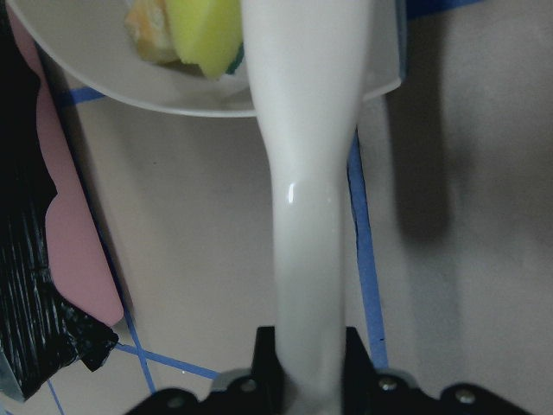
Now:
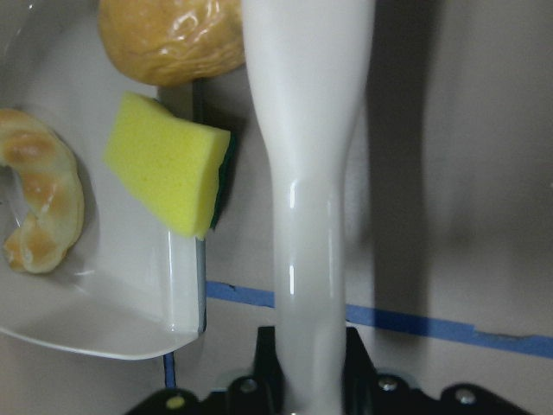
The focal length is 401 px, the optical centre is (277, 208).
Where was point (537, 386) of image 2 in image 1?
out of view
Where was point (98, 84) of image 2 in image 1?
out of view
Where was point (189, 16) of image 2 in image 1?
out of view
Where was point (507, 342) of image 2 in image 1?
out of view
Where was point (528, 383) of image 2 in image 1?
out of view
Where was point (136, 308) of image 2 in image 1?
hidden
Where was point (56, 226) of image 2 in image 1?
out of view
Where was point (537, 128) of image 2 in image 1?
out of view
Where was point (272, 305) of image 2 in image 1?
out of view
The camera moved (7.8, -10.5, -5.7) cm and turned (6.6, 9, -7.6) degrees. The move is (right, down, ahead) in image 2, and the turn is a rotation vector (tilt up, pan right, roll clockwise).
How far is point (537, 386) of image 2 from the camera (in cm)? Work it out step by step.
Same point in image 1: out of view, so can't triangulate
Depth by eye: about 17.5 cm
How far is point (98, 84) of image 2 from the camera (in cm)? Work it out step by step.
Same point in image 1: out of view, so can't triangulate
Depth by eye: about 24.2 cm
